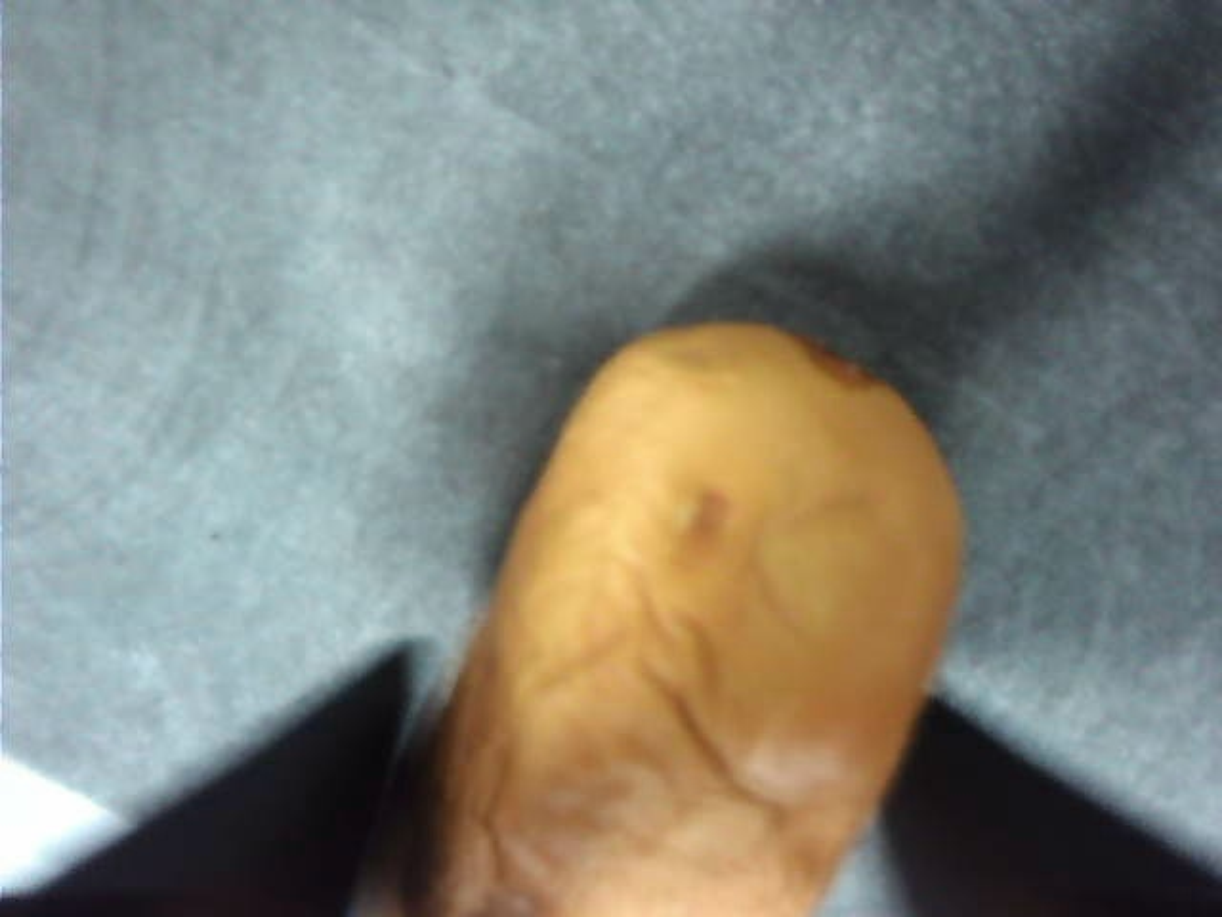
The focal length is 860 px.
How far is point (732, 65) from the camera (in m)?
0.11
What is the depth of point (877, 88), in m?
0.10
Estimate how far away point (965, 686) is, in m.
0.13
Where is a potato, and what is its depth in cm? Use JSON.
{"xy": [690, 692], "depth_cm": 8.4}
